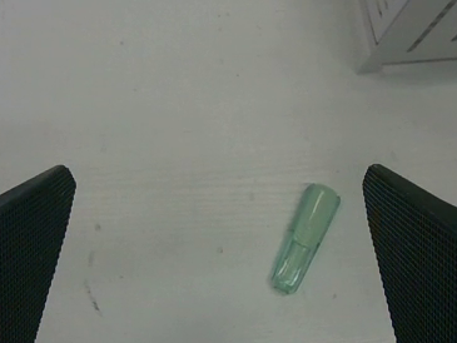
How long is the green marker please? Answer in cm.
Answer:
8.4 cm.
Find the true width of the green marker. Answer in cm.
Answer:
2.4 cm.
